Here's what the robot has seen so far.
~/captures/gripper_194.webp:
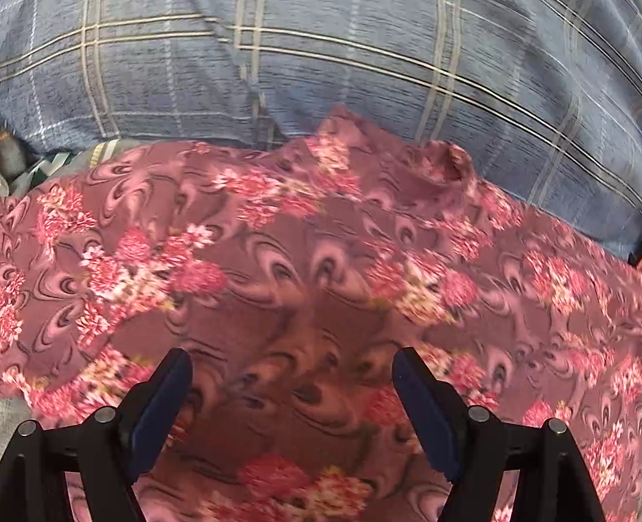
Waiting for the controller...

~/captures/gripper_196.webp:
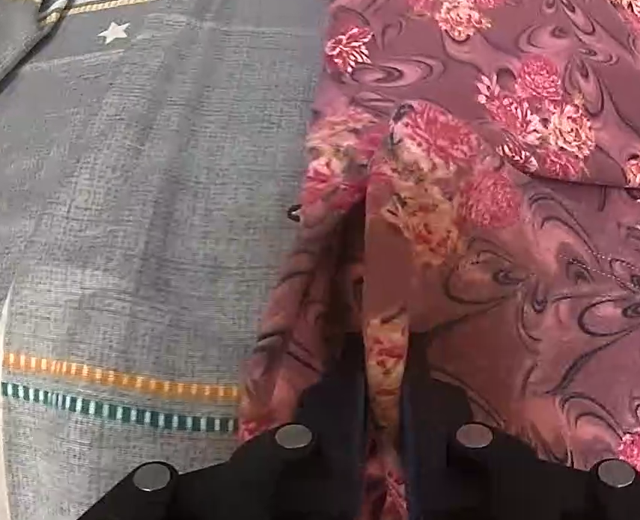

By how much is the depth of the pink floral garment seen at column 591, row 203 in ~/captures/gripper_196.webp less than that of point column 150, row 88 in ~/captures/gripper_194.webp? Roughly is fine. 5cm.
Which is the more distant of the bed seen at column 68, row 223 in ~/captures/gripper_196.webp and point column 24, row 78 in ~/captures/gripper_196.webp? Point column 24, row 78 in ~/captures/gripper_196.webp.
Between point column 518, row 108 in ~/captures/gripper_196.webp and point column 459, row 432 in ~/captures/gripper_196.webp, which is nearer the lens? Point column 459, row 432 in ~/captures/gripper_196.webp.
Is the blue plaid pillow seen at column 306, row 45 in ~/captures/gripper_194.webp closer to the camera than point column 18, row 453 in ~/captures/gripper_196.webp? No.
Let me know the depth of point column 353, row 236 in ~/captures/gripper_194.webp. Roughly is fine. About 18cm.
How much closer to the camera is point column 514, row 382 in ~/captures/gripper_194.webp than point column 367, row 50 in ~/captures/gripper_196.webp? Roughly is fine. 4cm.
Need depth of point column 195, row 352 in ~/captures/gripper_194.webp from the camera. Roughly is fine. About 13cm.
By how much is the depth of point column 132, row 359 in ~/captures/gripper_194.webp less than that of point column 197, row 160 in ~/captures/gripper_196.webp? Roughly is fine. 4cm.
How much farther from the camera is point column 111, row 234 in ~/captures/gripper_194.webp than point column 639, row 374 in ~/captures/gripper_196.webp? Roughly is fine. 2cm.
